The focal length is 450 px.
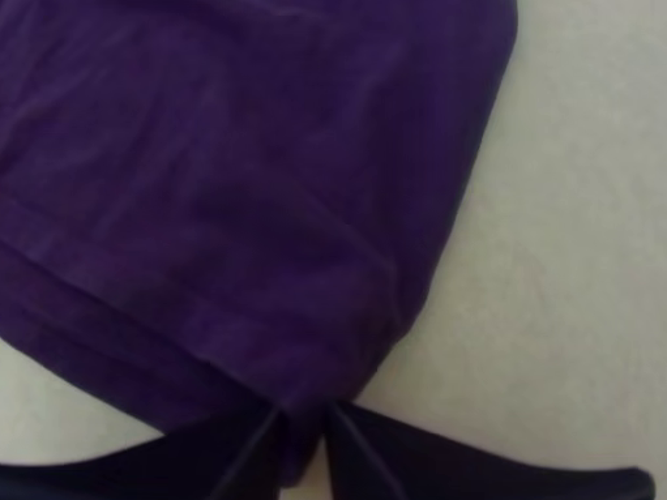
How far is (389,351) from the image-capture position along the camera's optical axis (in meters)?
0.133

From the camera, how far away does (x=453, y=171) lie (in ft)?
0.500

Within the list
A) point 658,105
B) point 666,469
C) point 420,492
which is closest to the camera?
point 420,492

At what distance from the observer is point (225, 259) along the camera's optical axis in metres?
0.134

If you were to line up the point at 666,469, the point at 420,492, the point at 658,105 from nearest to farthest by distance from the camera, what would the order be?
the point at 420,492 < the point at 666,469 < the point at 658,105

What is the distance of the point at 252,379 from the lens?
121 mm

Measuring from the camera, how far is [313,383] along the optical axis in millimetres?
121

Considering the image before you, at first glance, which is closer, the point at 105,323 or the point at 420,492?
the point at 420,492

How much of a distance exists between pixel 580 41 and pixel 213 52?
0.186 metres

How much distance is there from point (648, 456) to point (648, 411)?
17mm

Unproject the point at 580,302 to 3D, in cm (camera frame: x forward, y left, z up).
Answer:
(14.4, -8.9, -1.7)

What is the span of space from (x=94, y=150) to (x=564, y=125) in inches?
7.46

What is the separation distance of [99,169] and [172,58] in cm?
5.6

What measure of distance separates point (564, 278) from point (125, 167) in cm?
16.0

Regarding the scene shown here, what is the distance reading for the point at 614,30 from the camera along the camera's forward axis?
8.15 inches

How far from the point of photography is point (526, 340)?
0.450ft

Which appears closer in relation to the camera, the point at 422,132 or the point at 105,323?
the point at 105,323

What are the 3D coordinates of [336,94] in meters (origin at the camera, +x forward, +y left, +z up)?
(0.157, -0.001, 0.056)

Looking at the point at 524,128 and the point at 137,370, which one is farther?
the point at 524,128

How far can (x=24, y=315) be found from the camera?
4.92 inches

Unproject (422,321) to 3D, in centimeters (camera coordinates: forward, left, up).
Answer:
(13.8, -2.8, -2.2)

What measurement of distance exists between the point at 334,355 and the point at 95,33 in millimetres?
174

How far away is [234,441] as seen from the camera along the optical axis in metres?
0.068
